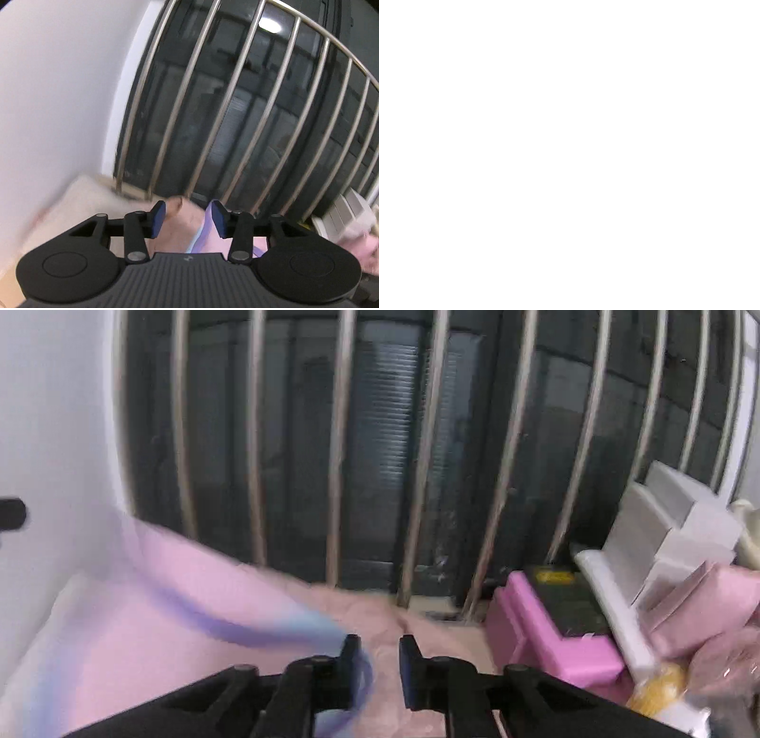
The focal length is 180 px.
**I need to know: is the spot at 127,239 nearer the camera than the white wall @ 59,83 is? True or false?**
true

**Depth estimate for the spot at 208,180, please.**
about 651 mm

**Relative to the camera, is the spot at 284,211 nearer than the spot at 100,95? True or false?**
false

**How long would a straight line from the white wall @ 59,83 to the spot at 284,211 be?**
about 860 mm

**Depth estimate for the spot at 273,86, please.**
about 511 mm

